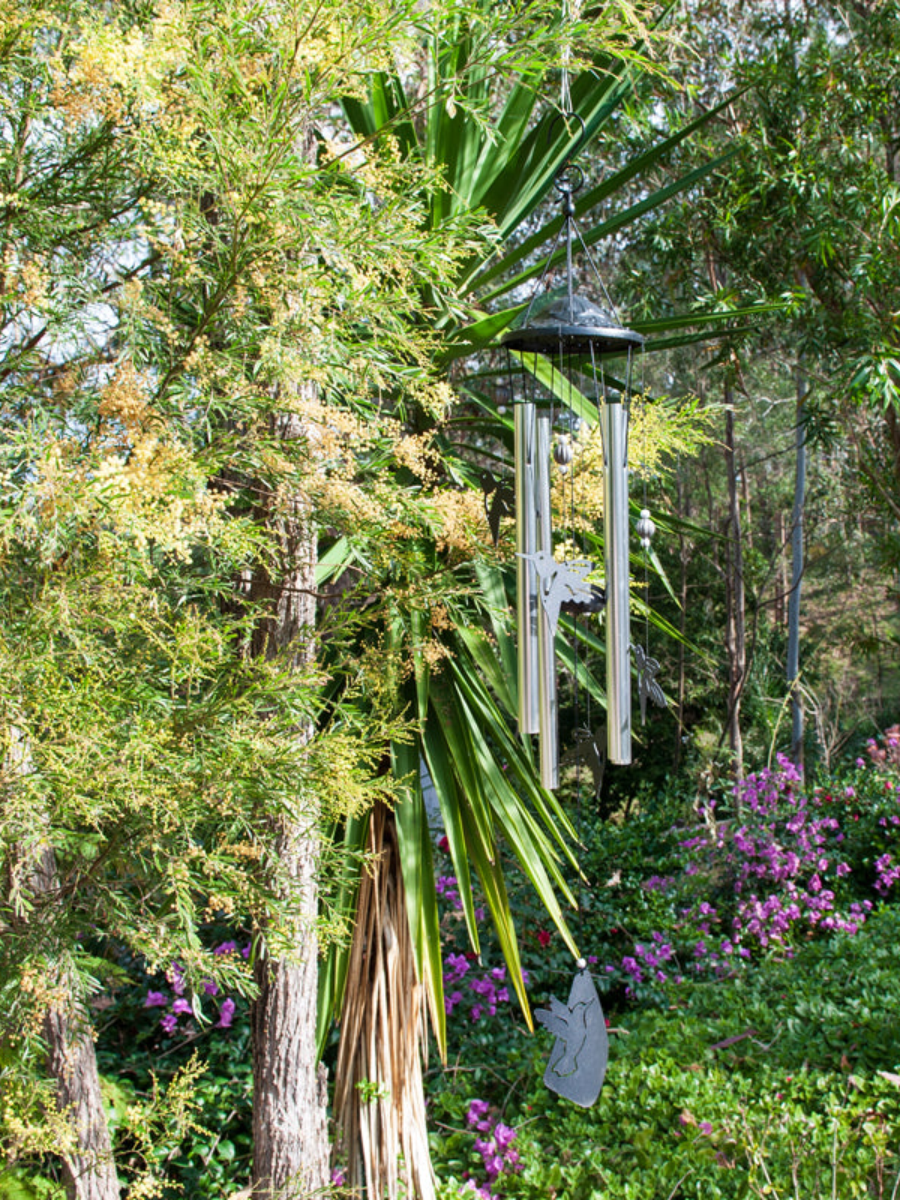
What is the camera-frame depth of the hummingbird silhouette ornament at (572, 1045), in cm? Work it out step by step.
Edge pixels: (575, 975), (593, 1104)
Actual size across the view ≈ 31.9 cm
Size in pixels = sqrt((593 - 575)^2 + (1104 - 975)^2) = 130 px
Focal length ≈ 980 px
Distance = focal length * actual size / size in pixels = 980 * 31.9 / 130 = 240.5 cm
